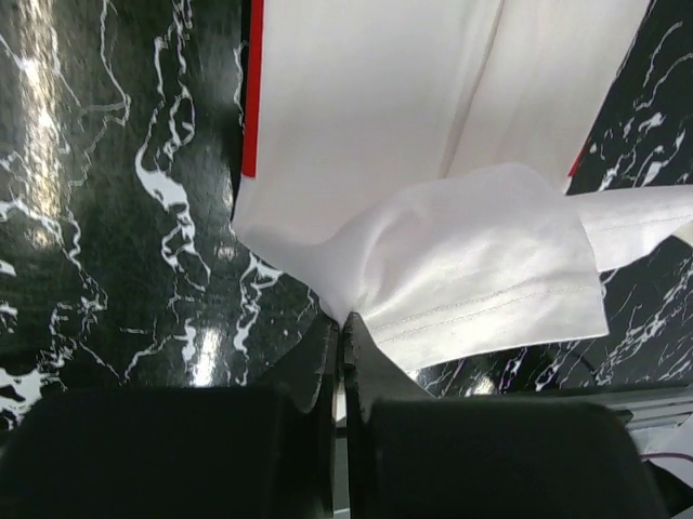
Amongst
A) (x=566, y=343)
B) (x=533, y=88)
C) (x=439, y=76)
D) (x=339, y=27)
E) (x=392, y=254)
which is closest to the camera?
(x=392, y=254)

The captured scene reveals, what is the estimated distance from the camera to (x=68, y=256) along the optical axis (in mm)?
216

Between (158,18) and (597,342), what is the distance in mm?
496

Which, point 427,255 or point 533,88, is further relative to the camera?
point 533,88

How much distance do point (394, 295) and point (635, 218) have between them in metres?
0.139

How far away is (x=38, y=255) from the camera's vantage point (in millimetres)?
211

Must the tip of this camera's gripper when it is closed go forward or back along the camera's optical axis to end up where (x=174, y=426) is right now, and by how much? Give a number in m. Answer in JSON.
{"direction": "back", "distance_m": 0.117}

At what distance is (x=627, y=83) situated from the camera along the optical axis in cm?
28.3

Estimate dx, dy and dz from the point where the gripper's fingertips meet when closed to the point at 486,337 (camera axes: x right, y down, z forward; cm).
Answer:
(6.2, 1.3, 3.2)

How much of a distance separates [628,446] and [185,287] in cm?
24.7

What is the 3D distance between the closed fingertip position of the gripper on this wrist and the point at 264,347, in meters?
0.164

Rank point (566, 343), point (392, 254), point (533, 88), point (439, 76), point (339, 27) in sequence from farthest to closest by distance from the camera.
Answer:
point (566, 343) > point (533, 88) > point (439, 76) > point (339, 27) > point (392, 254)

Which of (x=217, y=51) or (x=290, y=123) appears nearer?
(x=217, y=51)

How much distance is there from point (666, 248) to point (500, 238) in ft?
1.164

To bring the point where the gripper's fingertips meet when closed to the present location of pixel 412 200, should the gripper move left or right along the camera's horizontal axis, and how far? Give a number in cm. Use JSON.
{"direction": "right", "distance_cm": 2.5}

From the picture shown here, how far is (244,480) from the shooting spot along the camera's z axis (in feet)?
0.122

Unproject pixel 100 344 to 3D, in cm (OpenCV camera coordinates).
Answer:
(-14.8, 4.8, 25.0)

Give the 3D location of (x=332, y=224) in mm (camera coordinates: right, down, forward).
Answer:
(-9, -24, 262)

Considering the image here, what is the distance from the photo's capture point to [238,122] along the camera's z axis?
8.28 inches

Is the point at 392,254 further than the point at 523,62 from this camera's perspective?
No

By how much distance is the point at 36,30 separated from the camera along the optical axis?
0.542 ft

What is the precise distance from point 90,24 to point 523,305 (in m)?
0.217

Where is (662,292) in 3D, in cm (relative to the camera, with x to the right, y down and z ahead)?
(34.2, 3.2, 45.4)

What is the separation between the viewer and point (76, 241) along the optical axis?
214mm

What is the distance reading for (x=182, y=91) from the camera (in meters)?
0.194

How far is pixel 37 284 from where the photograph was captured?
0.218 meters

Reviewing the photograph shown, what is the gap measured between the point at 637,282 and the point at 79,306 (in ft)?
1.588
